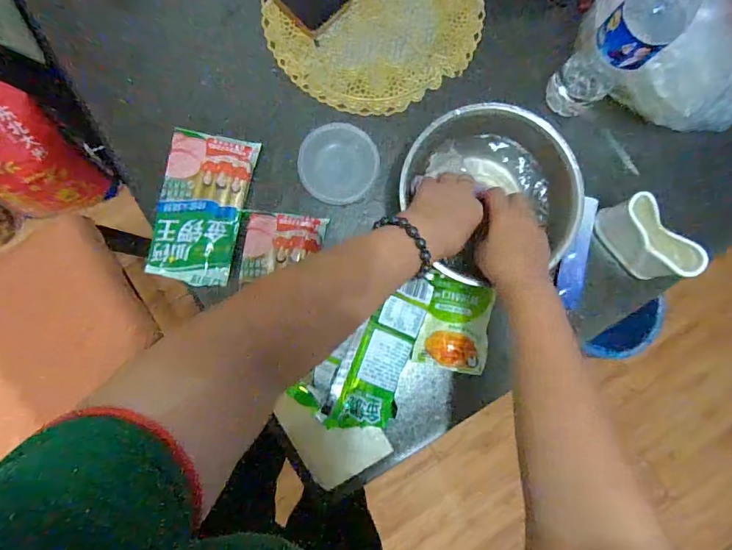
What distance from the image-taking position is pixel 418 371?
1.729ft

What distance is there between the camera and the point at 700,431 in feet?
4.843

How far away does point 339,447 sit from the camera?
0.528m

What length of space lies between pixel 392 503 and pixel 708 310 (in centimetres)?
123.3

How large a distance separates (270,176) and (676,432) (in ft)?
5.541

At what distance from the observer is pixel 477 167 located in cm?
52.8

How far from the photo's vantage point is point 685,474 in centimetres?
157.5

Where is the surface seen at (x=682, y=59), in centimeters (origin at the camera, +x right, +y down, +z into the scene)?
(35.1, -23.9, 47.0)

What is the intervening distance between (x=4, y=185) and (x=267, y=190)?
2.750ft

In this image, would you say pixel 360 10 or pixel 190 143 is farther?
pixel 360 10

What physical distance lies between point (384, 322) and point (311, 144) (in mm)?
229

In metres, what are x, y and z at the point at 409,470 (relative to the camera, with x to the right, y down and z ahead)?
(0.133, 0.594, 1.287)

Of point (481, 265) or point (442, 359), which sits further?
point (442, 359)

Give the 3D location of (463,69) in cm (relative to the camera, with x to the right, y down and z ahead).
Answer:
(12.9, -27.3, 56.2)

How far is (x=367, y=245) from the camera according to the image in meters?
0.373

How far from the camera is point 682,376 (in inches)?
56.29

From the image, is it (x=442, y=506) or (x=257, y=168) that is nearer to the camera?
(x=257, y=168)

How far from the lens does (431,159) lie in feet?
1.707

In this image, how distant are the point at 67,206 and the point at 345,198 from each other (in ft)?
3.085

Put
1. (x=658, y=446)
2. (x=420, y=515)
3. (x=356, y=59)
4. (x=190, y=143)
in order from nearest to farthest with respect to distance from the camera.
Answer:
(x=190, y=143) < (x=356, y=59) < (x=420, y=515) < (x=658, y=446)

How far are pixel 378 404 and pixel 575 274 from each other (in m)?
0.298

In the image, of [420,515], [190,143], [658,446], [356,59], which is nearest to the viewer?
[190,143]

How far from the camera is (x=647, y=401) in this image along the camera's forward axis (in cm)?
148.4
